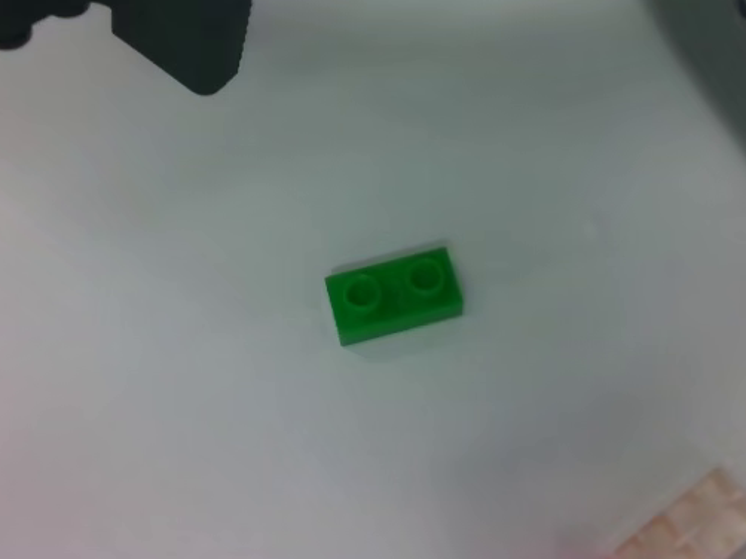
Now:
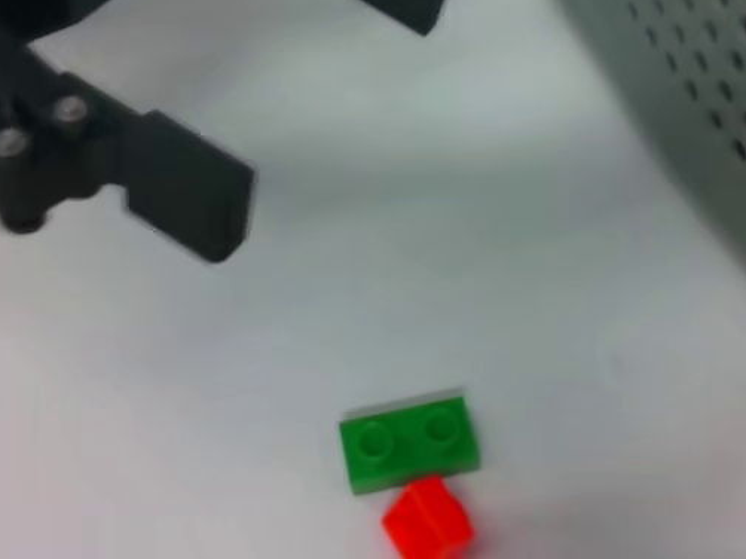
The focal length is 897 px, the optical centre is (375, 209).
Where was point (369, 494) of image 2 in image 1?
[356, 343]
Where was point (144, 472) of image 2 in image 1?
[133, 310]
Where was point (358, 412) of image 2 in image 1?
[347, 267]
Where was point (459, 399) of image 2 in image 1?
[444, 250]
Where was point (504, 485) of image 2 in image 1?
[484, 333]
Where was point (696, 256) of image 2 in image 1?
[687, 121]
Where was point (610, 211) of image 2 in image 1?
[605, 74]
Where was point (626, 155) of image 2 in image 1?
[625, 17]
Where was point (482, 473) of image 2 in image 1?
[463, 320]
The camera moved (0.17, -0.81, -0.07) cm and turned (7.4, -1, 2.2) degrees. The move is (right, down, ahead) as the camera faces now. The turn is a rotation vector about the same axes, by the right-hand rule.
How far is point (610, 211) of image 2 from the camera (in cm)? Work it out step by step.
Match in image 1: (605, 74)
Lens distortion: small
With the camera's turn undone = (605, 74) rotated by (-7.4, 1, -2.2) degrees = (616, 182)
Disparity in y = 182 − 211 = -29 px
Pixels from centre = 182 − 209 = -27 px
Depth = (focal length × move down − pixels from centre × move ahead) / disparity = (897 × (-0.81) − (-27) × (-0.07)) / (-29) = (-726.57 − 1.89) / (-29) = -728.46 / (-29) = 25.1 cm
